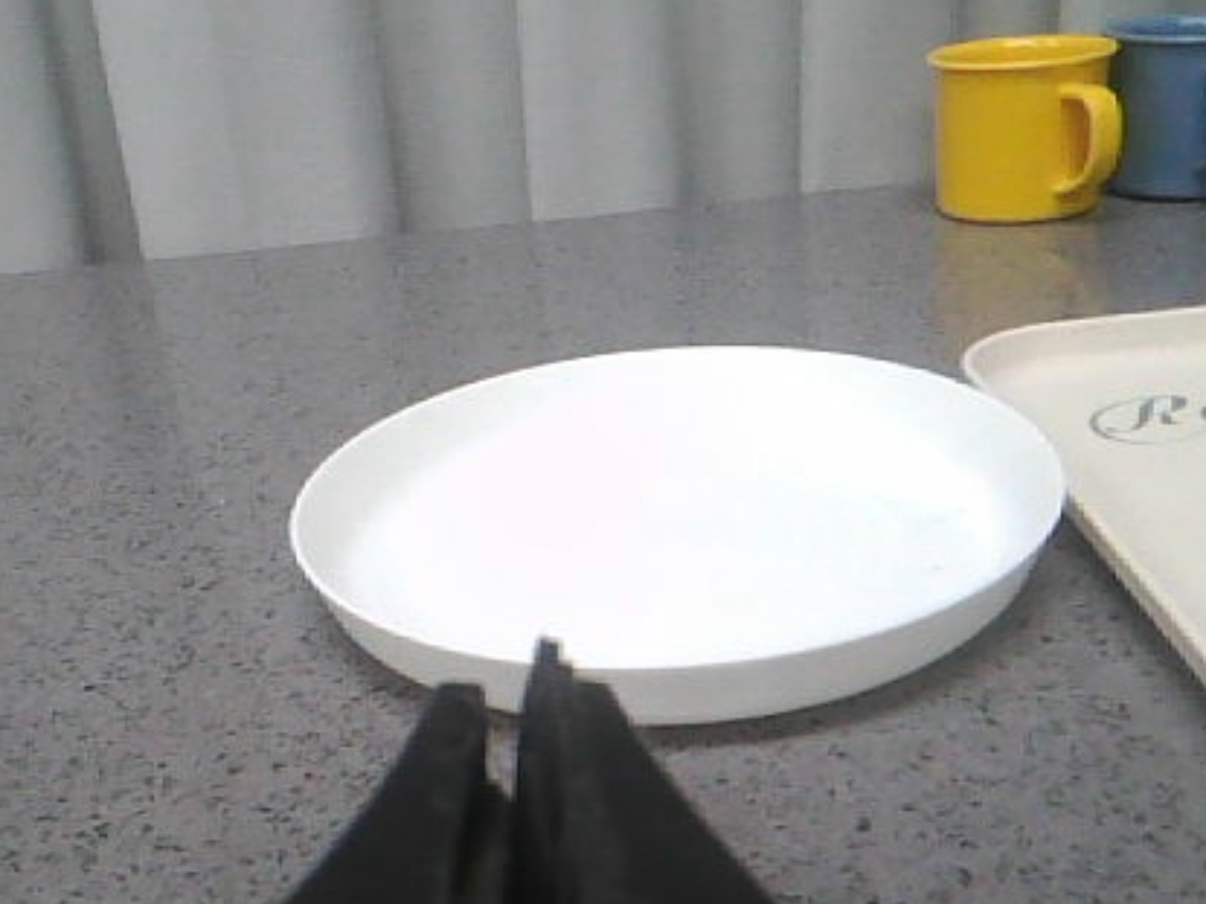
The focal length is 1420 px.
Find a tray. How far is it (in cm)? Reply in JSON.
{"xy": [742, 530], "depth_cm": 36.4}
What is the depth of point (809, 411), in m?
0.412
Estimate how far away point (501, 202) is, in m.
0.713
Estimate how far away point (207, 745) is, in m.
0.296
